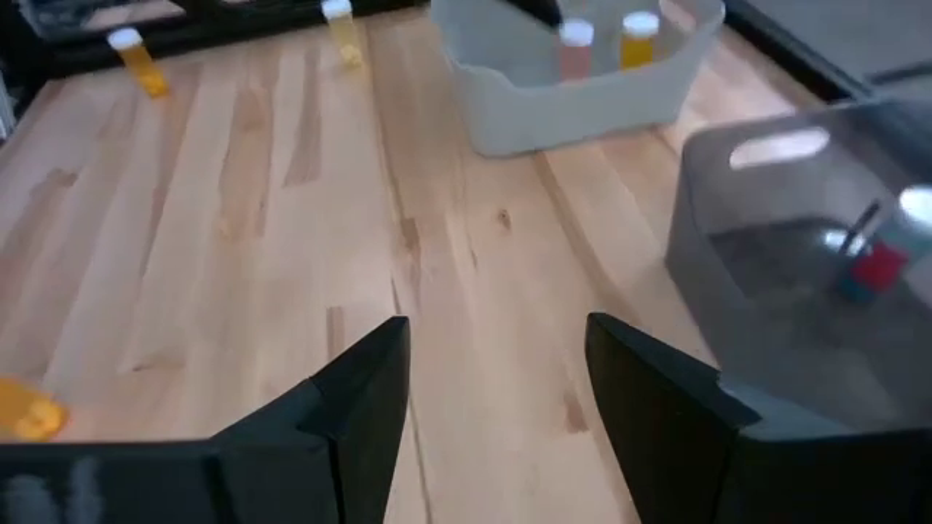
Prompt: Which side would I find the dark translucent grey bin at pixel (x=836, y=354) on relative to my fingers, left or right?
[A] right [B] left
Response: A

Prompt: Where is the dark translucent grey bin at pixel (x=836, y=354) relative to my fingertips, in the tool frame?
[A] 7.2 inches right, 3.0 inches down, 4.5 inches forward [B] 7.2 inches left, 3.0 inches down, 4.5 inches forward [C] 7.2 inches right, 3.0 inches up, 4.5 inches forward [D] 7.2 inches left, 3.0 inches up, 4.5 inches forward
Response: A

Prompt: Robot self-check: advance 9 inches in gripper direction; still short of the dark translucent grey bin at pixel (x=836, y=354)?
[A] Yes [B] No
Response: B

